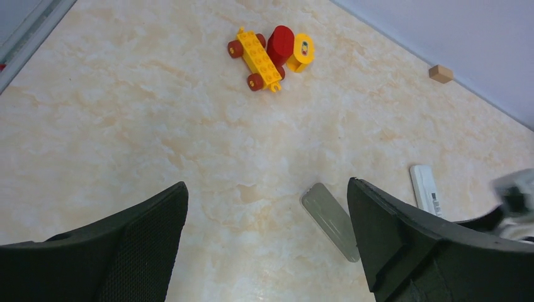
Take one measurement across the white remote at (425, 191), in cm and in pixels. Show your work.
Physical size ≈ 4.5 cm
Edge pixels: (414, 195), (437, 189)
Apparent size = √((437 − 414)² + (195 − 189)²) = 24 px
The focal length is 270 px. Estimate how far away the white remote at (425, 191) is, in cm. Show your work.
Depth = focal length × physical size ÷ apparent size = 270 × 4.5 ÷ 24 = 50.6 cm
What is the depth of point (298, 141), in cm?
45.7
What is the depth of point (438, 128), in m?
0.611
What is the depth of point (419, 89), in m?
0.621
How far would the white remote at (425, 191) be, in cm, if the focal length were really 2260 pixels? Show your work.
Depth = focal length × physical size ÷ apparent size = 2260 × 4.5 ÷ 24 = 423.8 cm
